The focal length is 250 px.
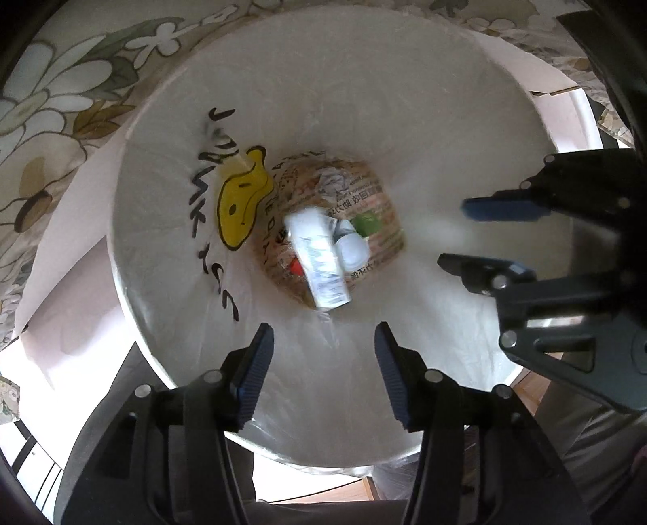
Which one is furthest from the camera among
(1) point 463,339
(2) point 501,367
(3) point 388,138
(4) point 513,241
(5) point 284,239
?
(5) point 284,239

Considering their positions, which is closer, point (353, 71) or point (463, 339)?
point (353, 71)

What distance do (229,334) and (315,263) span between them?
0.480 ft

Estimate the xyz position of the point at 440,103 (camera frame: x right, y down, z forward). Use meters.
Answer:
(0.075, -0.108, 0.124)

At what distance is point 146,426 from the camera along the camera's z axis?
0.046m

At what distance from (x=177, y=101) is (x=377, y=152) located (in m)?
0.212

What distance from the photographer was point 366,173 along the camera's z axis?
1.064 ft

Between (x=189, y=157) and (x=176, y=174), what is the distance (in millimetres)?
11

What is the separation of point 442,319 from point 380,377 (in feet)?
0.251

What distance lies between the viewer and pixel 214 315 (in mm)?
151

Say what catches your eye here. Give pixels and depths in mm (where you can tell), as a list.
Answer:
- bag (364, 120): 178 mm
- small white bottle (354, 248): 322 mm
- white tube (319, 263): 284 mm
- crumpled paper (333, 183): 334 mm
- floral cloth (52, 89)

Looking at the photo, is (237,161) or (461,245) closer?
(237,161)

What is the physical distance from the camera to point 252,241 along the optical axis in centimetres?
27.0

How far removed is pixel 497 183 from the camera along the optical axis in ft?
0.490

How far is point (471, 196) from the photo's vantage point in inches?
7.31

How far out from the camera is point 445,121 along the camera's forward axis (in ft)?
0.457

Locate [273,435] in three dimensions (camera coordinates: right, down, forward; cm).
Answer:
(-3.0, 9.3, 11.2)

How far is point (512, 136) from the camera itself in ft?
0.353
